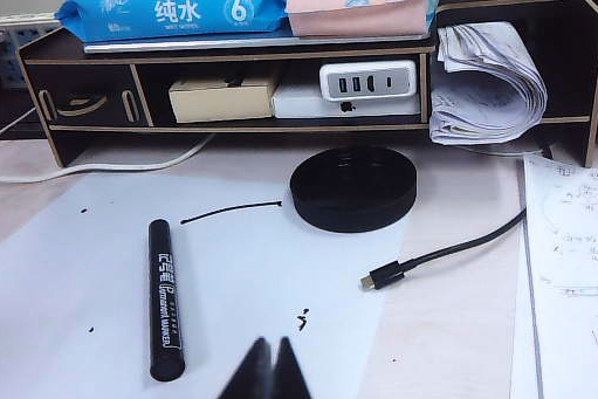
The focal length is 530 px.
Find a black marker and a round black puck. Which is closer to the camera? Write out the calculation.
Black marker: pixel (167, 356), depth: about 28.5 cm
Round black puck: pixel (346, 188), depth: about 41.6 cm
Comparison: 28.5 < 41.6
Answer: black marker
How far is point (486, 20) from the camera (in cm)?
49.8
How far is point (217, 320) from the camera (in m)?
0.32
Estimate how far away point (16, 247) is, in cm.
41.2
